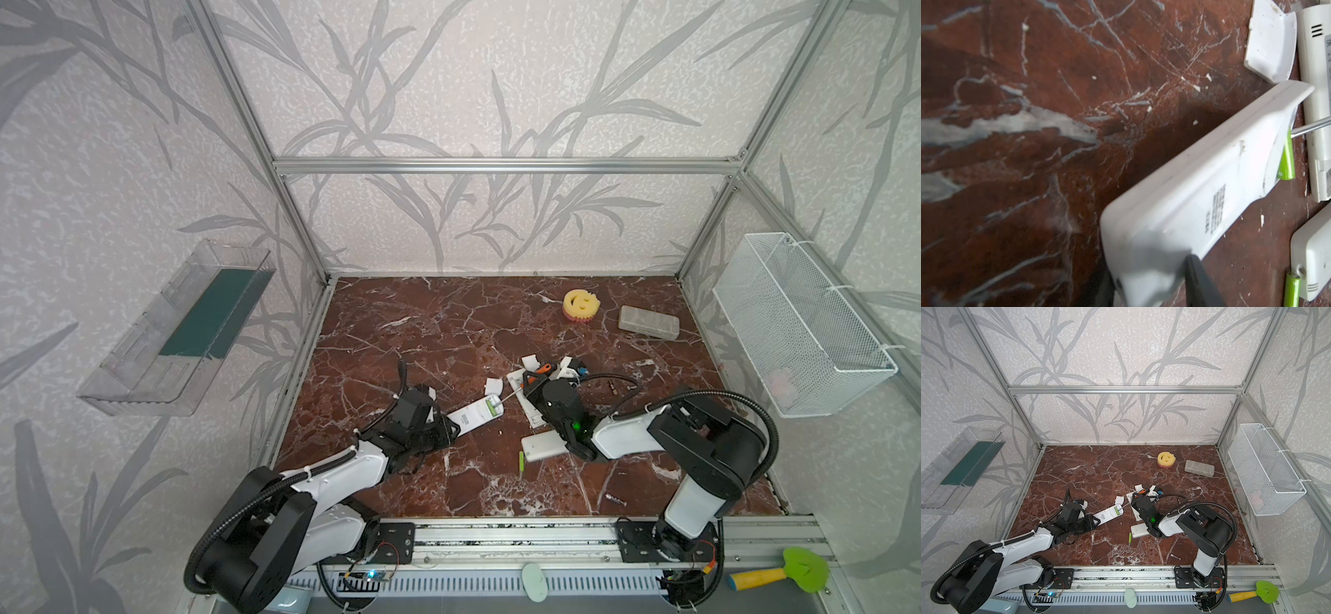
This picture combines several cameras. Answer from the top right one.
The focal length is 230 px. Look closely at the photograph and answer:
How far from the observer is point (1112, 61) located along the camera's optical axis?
0.308 ft

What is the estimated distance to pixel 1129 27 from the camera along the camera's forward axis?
0.096 meters

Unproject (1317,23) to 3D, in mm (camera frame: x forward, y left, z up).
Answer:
(152, -144, 91)

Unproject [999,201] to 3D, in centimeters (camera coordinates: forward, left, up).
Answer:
(8.0, 4.0, -1.4)

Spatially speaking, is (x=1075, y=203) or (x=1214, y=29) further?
(x=1214, y=29)

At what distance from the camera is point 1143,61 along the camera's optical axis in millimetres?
101

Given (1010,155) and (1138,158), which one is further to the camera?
(1138,158)

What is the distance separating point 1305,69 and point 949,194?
22.6cm

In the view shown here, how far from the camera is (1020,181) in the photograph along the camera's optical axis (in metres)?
0.083

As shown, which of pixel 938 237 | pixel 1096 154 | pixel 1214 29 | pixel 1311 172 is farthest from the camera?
pixel 1311 172

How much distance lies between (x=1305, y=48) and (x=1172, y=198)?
0.560 feet

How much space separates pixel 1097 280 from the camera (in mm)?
82

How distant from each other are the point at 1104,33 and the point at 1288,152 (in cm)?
11.9

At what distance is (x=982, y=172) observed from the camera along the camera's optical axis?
3.04 inches

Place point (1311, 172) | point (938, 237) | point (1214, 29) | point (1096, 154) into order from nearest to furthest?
point (938, 237) < point (1096, 154) < point (1214, 29) < point (1311, 172)

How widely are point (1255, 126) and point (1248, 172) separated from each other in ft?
0.070

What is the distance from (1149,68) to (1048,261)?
84 mm

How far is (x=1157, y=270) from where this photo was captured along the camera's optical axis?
0.085 m

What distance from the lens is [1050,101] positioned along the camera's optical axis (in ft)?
0.276

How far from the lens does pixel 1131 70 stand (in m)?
0.098

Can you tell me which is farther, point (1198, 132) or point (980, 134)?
point (1198, 132)

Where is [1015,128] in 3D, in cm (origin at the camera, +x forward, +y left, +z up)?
(8.0, 3.6, 0.8)

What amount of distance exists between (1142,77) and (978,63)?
5.9 centimetres
